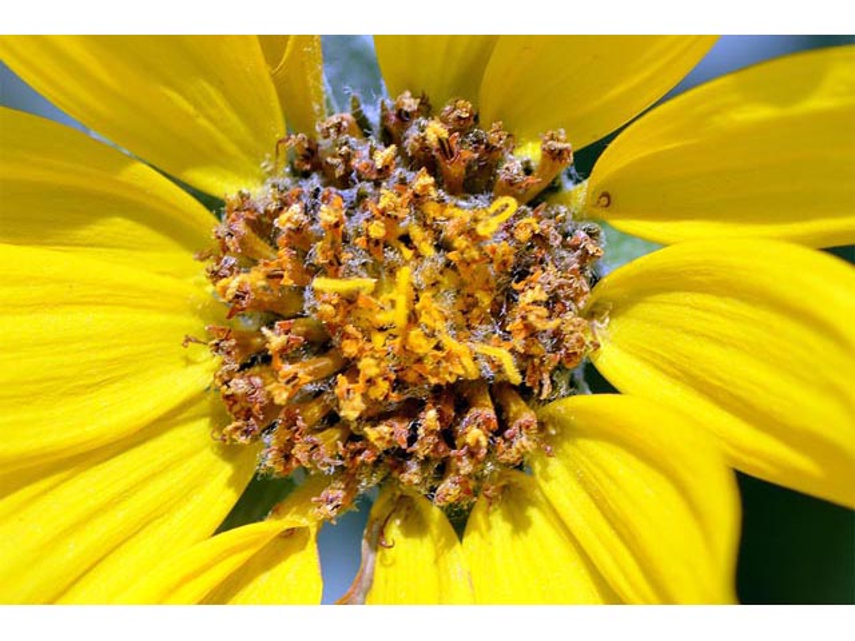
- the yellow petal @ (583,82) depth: 85 mm
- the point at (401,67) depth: 89 mm
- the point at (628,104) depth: 85 mm
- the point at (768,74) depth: 78 mm
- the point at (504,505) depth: 88 mm
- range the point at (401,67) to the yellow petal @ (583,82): 10 mm
